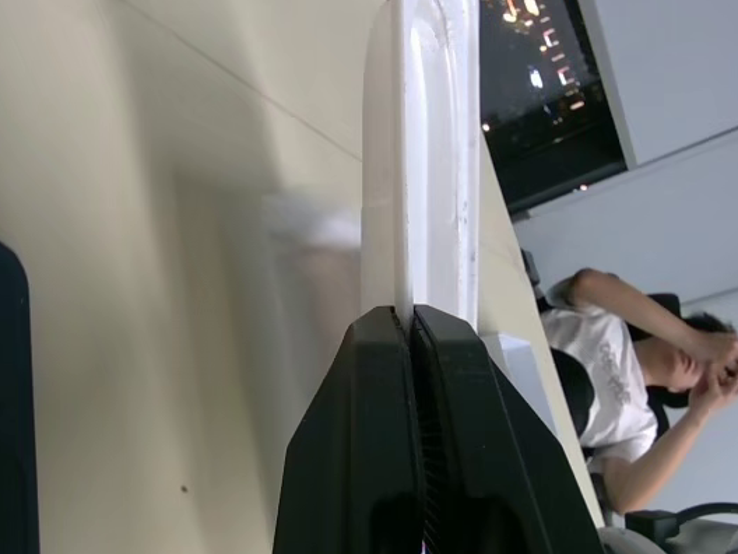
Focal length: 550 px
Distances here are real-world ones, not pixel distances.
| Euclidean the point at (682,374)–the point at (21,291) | 108.8 centimetres |
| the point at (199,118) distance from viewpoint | 21.6 centimetres |
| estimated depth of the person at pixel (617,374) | 97.8 centimetres |
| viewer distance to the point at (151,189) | 18.2 centimetres |
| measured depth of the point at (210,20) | 24.8 centimetres |
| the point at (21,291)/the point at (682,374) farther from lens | the point at (682,374) |
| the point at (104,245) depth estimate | 15.8 centimetres |
